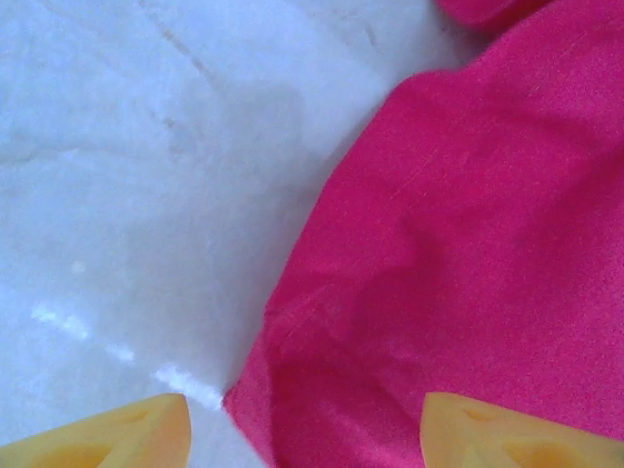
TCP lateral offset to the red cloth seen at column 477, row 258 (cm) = right 4.7
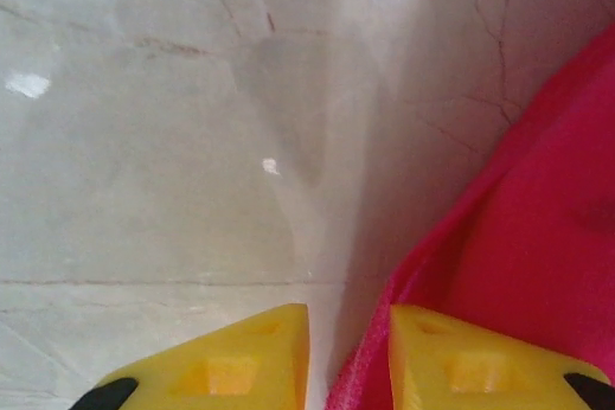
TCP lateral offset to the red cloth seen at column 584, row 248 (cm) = right 3.9
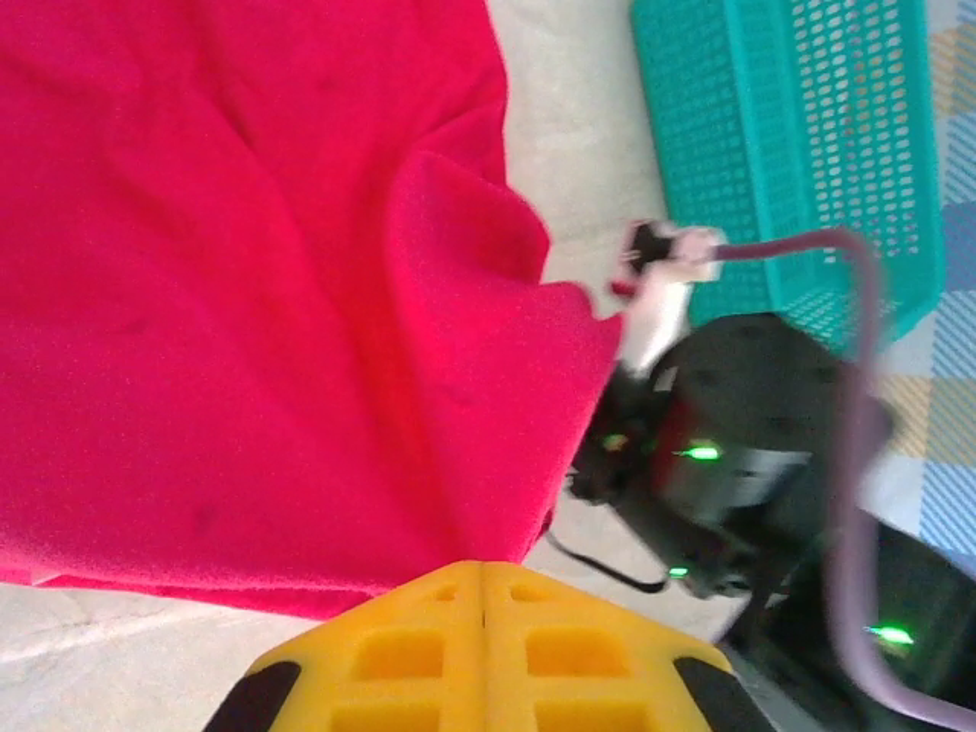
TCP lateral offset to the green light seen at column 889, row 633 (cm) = right 13.7
